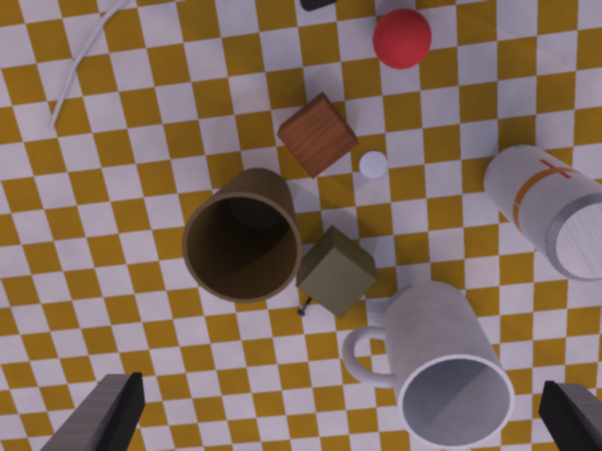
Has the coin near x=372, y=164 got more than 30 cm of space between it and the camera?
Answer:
yes
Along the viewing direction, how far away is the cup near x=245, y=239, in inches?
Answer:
roughly 16.9 in
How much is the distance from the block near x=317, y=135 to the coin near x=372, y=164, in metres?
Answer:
roughly 0.065 m
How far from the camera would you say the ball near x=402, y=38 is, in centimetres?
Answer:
roughly 36.1 cm
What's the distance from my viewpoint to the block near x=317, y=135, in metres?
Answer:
roughly 0.383 m
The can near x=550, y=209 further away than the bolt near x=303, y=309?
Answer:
no
